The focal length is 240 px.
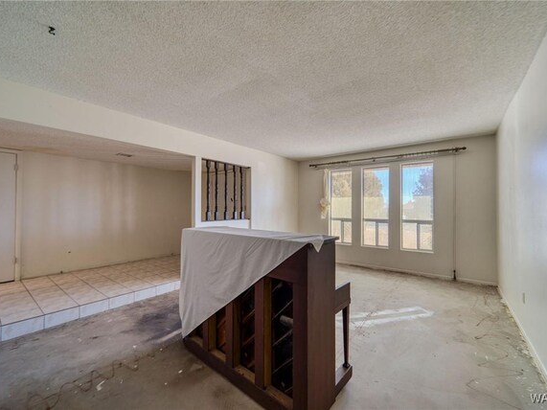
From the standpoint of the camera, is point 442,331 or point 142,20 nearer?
point 142,20

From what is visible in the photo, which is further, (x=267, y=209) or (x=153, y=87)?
(x=267, y=209)

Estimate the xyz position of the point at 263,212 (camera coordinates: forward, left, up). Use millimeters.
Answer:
(5087, 193, -154)

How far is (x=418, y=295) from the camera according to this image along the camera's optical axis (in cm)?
340

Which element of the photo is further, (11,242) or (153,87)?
(11,242)

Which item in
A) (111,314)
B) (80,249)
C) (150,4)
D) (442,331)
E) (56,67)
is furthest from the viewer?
(80,249)

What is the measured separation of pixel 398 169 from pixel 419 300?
8.06 feet

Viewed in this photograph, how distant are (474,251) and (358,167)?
8.21 feet

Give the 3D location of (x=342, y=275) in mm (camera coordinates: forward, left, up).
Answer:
(4439, -1302, -1320)

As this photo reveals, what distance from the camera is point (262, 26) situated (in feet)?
5.06

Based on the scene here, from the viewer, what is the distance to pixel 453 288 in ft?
12.0

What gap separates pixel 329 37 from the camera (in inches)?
64.1

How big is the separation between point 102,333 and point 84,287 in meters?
1.31

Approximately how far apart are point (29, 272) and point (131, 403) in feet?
12.1

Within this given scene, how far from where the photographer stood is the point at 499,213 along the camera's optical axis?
3416 mm

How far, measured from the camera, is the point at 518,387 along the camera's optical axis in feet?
5.38

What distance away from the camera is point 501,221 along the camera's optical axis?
329cm

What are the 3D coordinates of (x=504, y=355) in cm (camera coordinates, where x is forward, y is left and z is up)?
(199, -197, -128)

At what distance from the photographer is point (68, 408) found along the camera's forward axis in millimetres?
1540

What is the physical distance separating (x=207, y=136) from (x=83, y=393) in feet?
11.0

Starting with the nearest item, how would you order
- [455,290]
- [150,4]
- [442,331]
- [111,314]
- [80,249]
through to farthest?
[150,4]
[442,331]
[111,314]
[455,290]
[80,249]

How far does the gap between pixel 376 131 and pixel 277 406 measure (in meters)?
3.62

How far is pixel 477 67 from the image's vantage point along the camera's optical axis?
6.45ft
